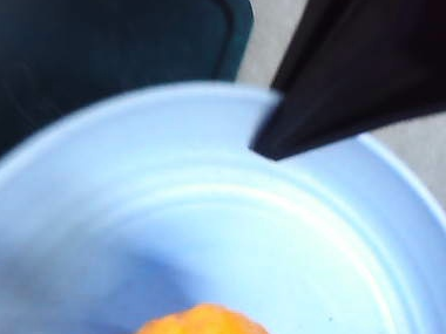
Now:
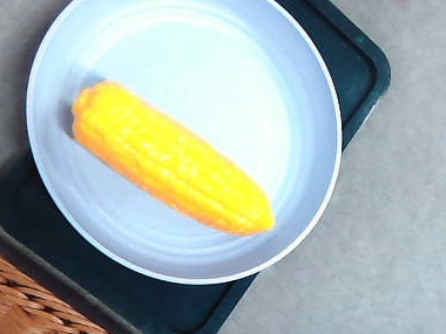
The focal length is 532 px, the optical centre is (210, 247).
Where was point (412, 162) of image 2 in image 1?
hidden
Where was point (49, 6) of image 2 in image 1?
out of view
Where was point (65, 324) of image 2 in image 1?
out of view
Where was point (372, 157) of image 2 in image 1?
hidden
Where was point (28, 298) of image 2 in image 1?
out of view
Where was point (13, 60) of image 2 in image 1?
out of view
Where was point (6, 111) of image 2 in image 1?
out of view
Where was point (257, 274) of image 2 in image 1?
hidden
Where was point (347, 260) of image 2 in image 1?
hidden
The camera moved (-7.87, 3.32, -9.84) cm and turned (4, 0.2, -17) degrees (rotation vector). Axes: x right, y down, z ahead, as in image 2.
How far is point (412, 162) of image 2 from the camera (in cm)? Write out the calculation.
Same point in image 1: hidden, so can't triangulate
Depth by eye ≈ 40.6 cm
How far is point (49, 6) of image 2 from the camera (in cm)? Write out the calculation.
Same point in image 1: out of view, so can't triangulate
Depth by eye ≈ 34.8 cm
